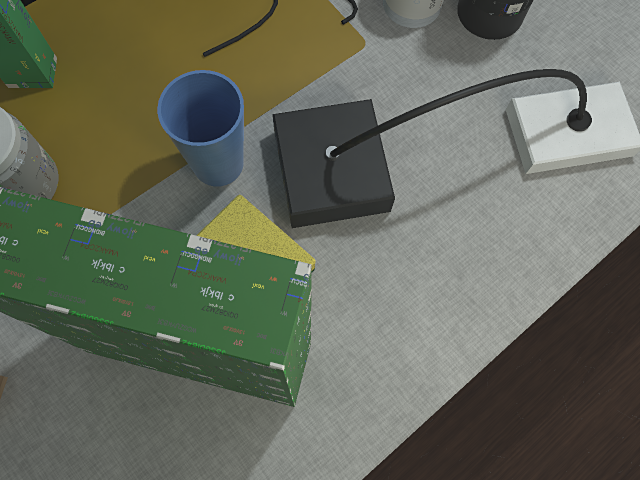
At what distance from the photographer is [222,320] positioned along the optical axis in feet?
1.105

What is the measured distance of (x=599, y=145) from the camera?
645 mm

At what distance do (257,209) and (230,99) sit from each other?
107 millimetres

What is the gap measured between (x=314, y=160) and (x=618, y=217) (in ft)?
1.033

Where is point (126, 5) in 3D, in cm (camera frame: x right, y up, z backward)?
(-21.9, 26.5, -72.1)

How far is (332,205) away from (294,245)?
0.172 ft

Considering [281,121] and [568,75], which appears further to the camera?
[281,121]

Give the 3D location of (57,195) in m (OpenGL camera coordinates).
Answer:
(-0.266, 0.045, -0.646)

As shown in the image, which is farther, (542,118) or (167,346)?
(542,118)

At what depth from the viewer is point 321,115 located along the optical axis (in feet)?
2.086

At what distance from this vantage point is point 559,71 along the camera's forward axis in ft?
1.829

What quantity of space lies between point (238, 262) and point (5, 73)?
0.457 meters

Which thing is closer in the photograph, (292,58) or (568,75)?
(568,75)

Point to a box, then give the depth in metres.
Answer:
[156,296], 0.340 metres

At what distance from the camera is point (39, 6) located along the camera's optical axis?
0.719 metres

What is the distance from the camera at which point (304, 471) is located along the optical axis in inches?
22.31

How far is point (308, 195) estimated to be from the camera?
0.608 metres

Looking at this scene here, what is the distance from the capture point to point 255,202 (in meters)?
0.648
